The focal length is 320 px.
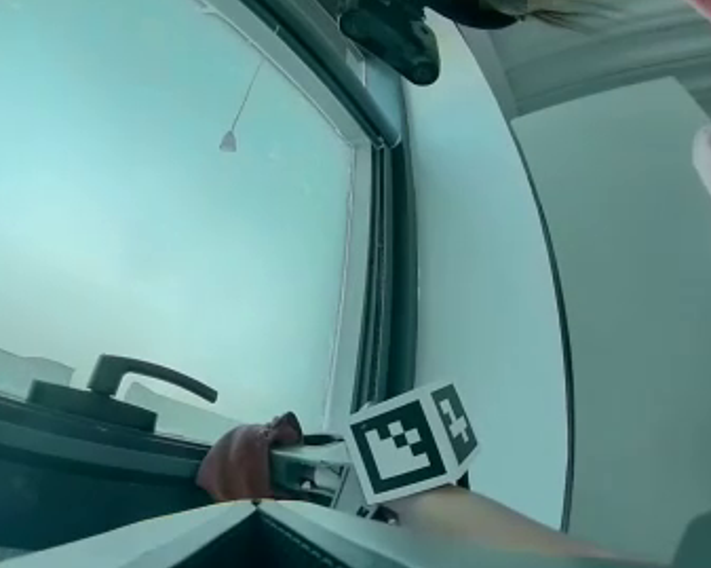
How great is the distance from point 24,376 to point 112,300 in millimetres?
117

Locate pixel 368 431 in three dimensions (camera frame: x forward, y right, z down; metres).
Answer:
(0.213, 0.013, 0.102)

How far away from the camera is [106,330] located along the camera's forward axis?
247mm

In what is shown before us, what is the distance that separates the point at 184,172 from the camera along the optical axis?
38.0 cm

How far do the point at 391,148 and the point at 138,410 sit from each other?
808 millimetres

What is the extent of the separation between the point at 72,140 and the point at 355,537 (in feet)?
1.390

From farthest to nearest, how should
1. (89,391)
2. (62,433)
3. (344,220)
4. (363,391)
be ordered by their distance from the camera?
(344,220) > (363,391) > (89,391) > (62,433)

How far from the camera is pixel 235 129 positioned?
1.587 feet

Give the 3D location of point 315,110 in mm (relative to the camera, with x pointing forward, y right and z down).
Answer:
(722, -72, -399)

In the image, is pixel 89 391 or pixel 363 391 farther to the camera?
pixel 363 391

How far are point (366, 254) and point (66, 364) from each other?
556 mm

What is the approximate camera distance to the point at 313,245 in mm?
593

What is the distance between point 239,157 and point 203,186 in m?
0.102

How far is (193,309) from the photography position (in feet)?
1.133

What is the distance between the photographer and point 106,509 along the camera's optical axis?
158 millimetres

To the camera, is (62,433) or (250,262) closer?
(62,433)

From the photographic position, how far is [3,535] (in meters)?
0.086

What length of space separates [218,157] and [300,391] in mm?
382

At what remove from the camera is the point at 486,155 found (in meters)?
0.751

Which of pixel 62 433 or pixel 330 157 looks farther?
pixel 330 157

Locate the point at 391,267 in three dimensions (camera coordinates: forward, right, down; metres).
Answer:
(0.657, 0.070, -0.033)

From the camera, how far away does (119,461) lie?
174 millimetres

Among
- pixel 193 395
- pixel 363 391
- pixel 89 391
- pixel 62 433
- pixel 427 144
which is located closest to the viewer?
pixel 62 433
